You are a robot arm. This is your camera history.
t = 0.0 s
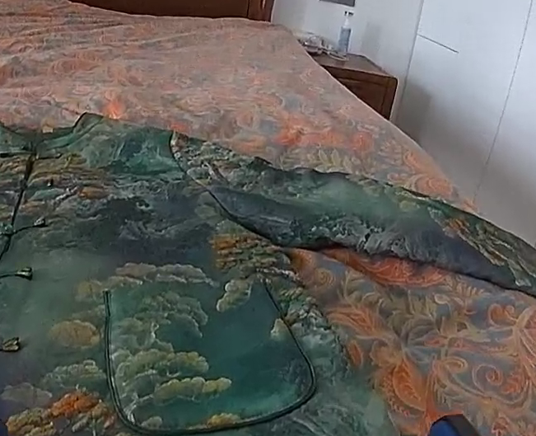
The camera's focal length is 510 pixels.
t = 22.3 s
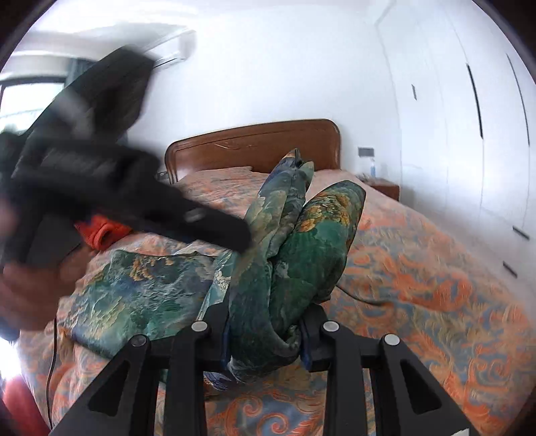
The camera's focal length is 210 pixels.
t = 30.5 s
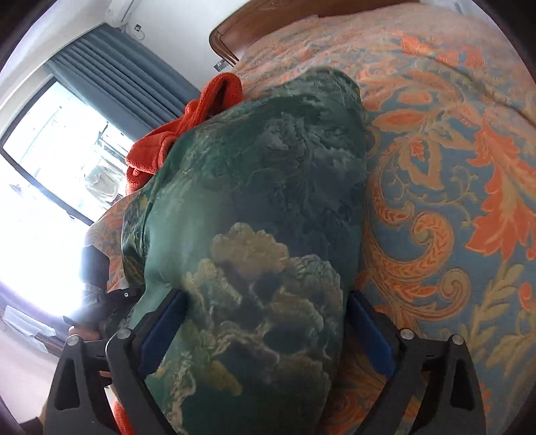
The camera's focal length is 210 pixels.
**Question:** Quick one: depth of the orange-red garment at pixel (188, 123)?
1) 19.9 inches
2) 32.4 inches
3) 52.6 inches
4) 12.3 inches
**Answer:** 1

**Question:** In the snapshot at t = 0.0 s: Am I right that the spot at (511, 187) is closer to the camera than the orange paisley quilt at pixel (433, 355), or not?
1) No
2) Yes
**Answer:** 1

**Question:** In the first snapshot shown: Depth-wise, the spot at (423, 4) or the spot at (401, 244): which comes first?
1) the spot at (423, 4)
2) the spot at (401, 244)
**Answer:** 2

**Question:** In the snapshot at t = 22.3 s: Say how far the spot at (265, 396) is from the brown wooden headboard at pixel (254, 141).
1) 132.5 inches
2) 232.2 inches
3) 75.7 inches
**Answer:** 3

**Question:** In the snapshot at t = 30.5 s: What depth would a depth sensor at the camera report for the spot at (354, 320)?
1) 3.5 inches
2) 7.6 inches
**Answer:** 1

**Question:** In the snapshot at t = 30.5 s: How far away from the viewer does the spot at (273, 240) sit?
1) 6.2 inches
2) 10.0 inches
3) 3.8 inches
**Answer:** 3

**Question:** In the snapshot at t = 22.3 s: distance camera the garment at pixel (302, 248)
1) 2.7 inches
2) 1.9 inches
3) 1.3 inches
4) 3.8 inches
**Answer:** 4

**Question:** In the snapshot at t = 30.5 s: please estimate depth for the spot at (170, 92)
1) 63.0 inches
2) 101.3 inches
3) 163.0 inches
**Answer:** 1

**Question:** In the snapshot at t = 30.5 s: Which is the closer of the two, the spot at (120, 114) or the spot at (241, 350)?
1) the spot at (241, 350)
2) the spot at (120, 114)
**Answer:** 1

